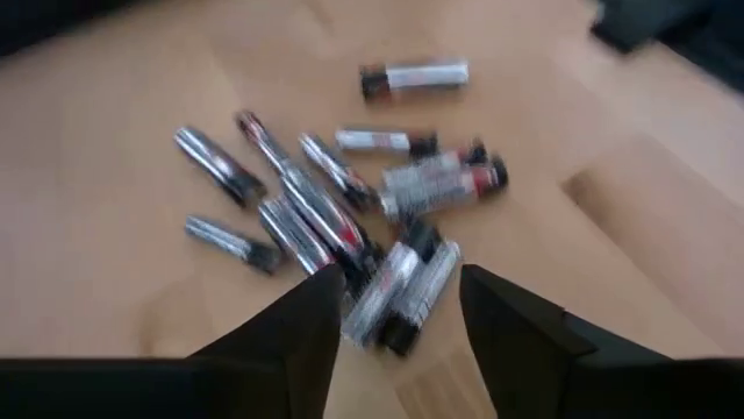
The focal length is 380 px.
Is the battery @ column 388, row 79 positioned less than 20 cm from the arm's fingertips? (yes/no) Yes.
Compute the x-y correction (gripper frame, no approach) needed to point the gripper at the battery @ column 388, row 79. 0.4 cm to the left, 5.4 cm up.
